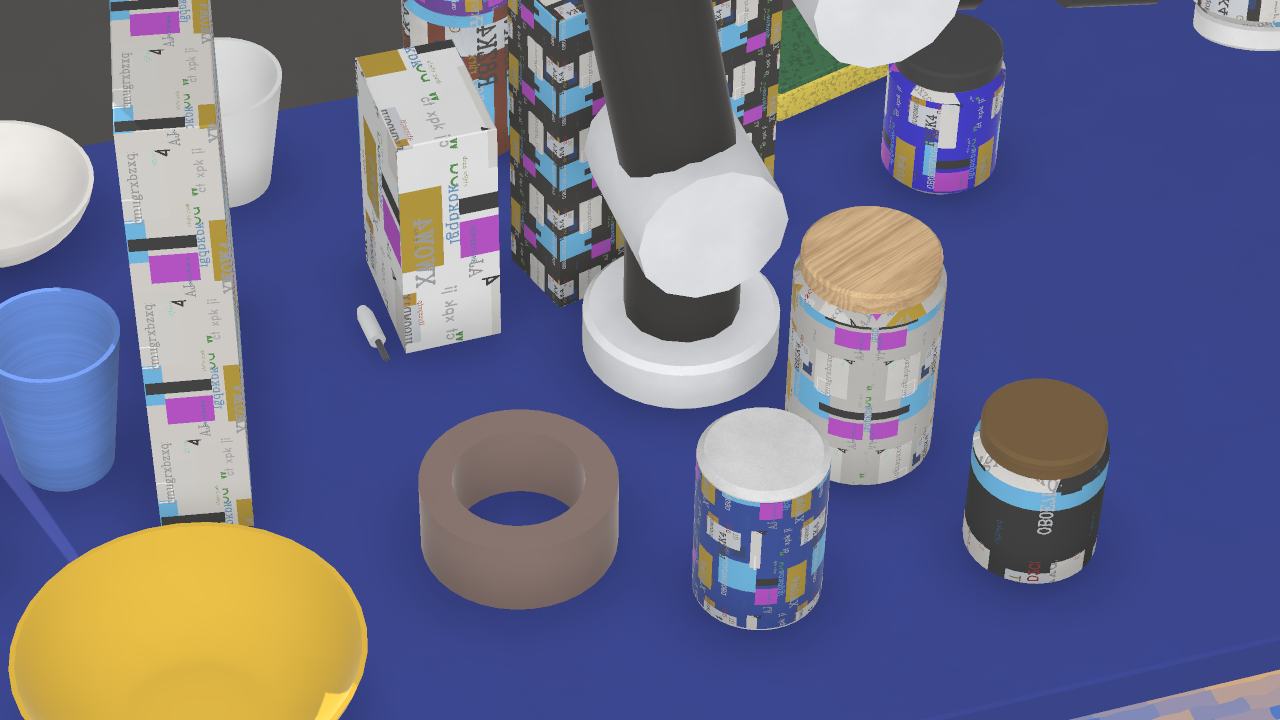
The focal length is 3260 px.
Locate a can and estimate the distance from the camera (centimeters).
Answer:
(760, 518), 176.9 centimeters

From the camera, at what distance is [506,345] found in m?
2.007

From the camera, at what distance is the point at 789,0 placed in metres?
2.696

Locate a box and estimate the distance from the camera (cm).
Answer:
(181, 256), 174.5 cm

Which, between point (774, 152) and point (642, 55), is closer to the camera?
point (642, 55)

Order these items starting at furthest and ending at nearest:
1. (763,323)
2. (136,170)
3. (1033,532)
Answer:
(763,323), (1033,532), (136,170)

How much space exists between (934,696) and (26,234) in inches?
26.40

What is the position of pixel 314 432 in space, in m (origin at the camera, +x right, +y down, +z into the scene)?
(-0.194, 0.043, 1.948)

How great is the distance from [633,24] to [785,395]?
294mm

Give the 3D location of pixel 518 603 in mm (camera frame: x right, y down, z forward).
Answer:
(-69, 137, 1841)

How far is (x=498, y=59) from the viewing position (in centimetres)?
208.2

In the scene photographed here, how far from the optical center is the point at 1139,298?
2.048 m

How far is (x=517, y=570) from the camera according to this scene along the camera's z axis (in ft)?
5.980

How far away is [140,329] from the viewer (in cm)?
177.6

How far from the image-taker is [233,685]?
179.4cm

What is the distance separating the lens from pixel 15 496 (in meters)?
1.905

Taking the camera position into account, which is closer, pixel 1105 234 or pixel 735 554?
pixel 735 554

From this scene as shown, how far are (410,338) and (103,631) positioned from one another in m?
0.298

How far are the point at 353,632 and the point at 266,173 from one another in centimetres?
44.0
